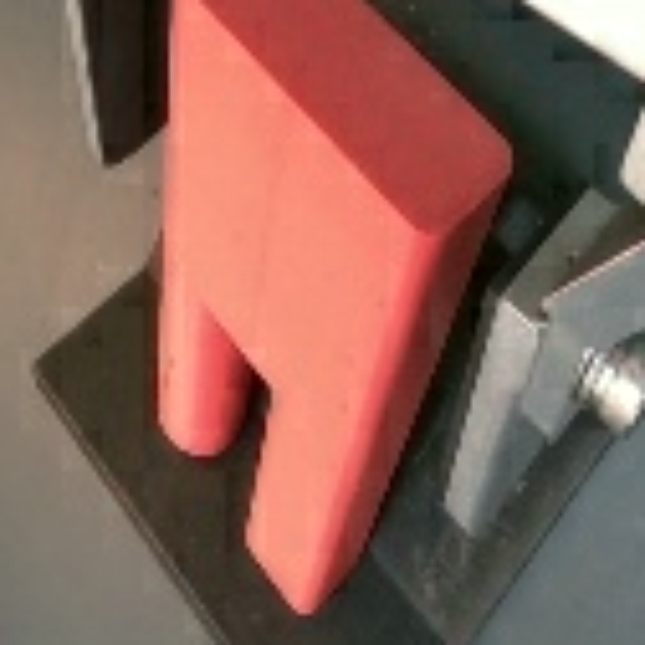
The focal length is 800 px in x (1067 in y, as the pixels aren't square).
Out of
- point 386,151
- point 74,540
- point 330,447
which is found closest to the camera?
point 386,151

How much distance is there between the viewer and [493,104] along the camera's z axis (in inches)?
7.69

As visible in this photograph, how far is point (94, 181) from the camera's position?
24.8 cm

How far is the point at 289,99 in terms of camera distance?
0.123m

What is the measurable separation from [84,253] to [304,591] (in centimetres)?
11.7

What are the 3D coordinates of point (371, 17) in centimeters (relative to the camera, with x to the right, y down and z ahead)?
(0.8, -3.7, 13.4)

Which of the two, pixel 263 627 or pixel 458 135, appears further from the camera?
pixel 263 627

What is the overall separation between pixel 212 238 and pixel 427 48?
7.8cm

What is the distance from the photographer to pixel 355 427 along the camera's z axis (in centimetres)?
14.3

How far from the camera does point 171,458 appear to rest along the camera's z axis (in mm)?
205

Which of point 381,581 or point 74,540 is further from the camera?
point 74,540

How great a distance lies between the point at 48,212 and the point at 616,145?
0.555 feet

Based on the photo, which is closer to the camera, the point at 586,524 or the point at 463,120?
the point at 463,120

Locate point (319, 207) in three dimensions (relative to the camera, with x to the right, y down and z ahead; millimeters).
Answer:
(-1, -13, 126)

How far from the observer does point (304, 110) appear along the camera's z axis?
0.399ft

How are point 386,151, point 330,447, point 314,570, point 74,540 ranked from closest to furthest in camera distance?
point 386,151, point 330,447, point 314,570, point 74,540

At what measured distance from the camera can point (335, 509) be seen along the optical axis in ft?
0.523

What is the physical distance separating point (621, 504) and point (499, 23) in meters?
0.087

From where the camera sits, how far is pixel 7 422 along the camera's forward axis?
10.52 inches

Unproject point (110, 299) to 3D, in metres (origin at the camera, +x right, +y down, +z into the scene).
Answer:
(-0.060, -0.005, 0.224)

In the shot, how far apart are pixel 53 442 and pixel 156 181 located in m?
0.075

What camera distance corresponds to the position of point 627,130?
18.3 cm
